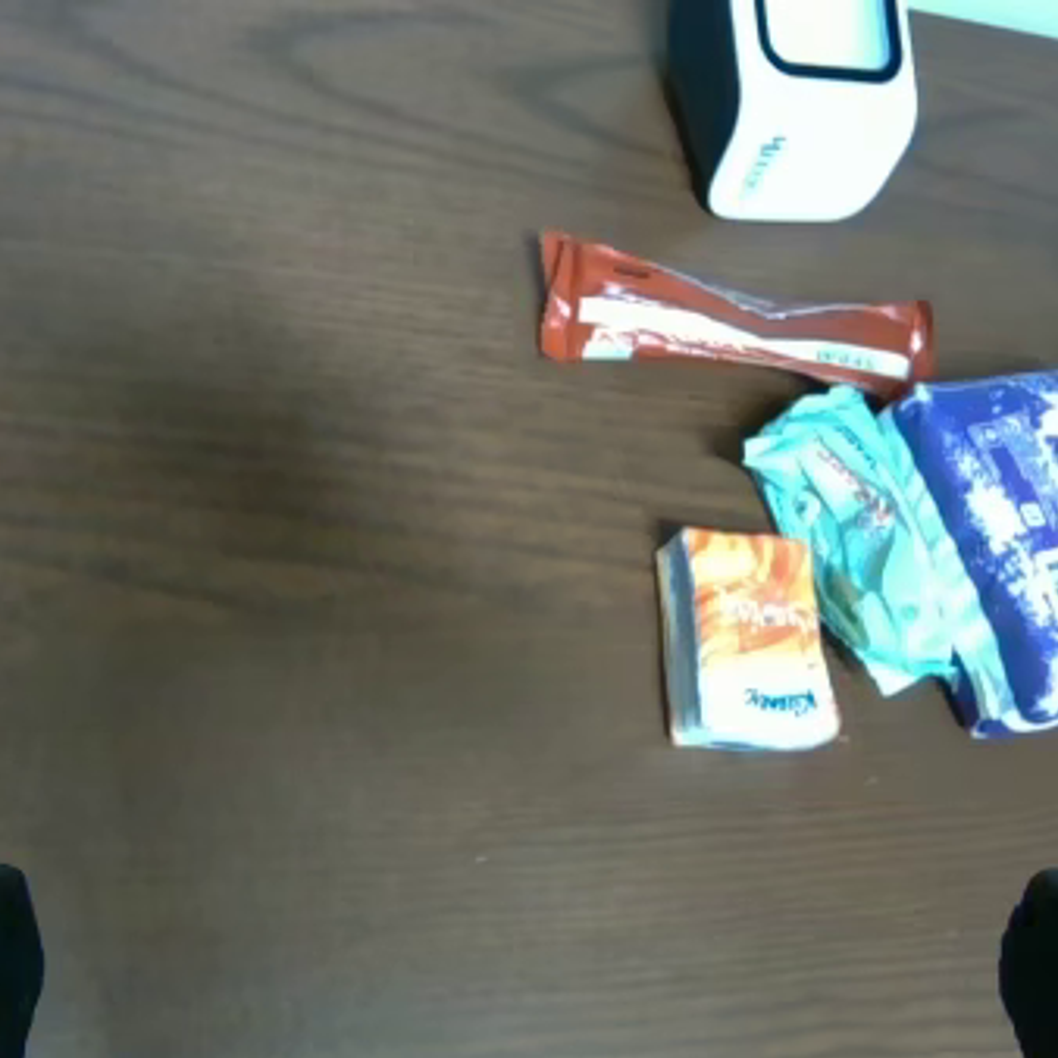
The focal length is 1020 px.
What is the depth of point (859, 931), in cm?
34.7
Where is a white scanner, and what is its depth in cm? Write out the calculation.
Position in the image: (787, 67)
Edge pixels: (677, 111), (915, 111)
Apparent size = 915 − 677 = 238 px
Actual size ≈ 10.1 cm
Distance from the camera = focal length × actual size ÷ apparent size = 1020 × 10.1 ÷ 238 = 43.3 cm
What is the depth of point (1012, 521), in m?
0.359
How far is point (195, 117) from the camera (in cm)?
39.3
